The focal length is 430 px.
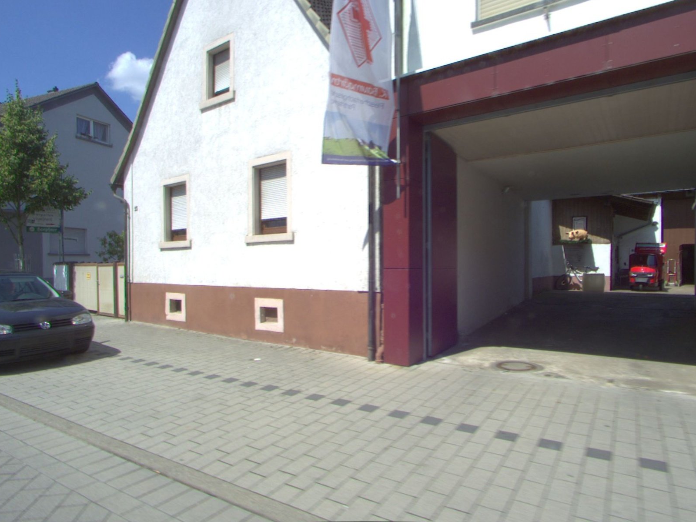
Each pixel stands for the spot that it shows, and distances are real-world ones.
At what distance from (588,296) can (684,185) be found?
4.60m

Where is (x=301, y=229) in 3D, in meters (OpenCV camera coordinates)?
(-0.81, -0.53, 7.59)

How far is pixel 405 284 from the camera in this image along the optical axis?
20.2 feet

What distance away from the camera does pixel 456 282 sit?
24.8 feet

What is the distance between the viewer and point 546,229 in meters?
16.9

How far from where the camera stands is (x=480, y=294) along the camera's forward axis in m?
9.43

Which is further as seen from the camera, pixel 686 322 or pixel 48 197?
pixel 48 197

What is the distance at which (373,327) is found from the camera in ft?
21.2

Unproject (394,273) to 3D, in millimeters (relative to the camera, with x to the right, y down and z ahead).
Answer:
(690, 182, 6235)

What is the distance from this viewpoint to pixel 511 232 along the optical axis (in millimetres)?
12016

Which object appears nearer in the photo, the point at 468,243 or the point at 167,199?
the point at 468,243

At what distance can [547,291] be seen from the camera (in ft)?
53.8

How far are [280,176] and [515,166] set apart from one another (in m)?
4.90

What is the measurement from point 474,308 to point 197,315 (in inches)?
237

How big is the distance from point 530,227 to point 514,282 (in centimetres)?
245

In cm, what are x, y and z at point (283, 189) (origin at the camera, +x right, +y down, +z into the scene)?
(-120, -128, 807)

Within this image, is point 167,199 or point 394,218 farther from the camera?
point 167,199

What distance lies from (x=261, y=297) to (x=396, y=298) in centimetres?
305

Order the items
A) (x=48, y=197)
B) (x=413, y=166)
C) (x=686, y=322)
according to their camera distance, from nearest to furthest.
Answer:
(x=413, y=166), (x=686, y=322), (x=48, y=197)

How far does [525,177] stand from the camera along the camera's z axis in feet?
33.2

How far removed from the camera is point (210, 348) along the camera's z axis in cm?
764

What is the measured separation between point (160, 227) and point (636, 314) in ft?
39.5

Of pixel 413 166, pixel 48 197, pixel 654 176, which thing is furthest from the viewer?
pixel 48 197
